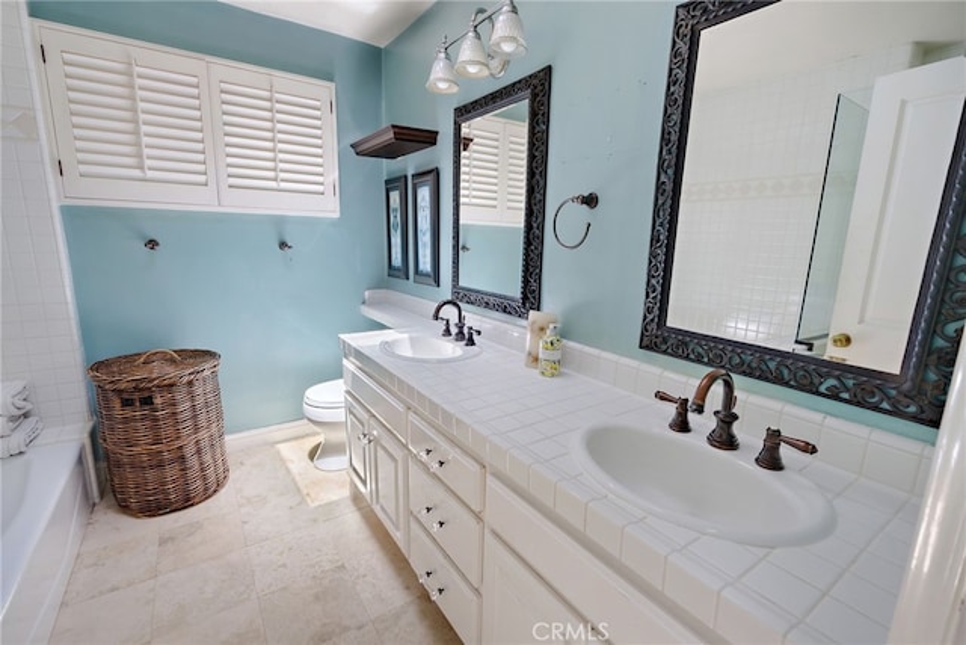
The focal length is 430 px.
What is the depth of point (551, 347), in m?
1.453
